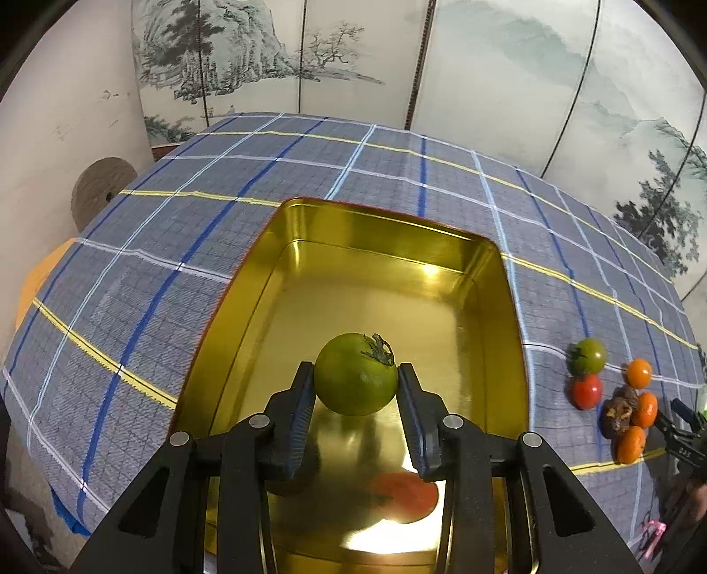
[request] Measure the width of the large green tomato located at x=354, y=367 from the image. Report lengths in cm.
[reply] 3 centimeters
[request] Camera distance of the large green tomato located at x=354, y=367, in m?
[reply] 0.10 meters
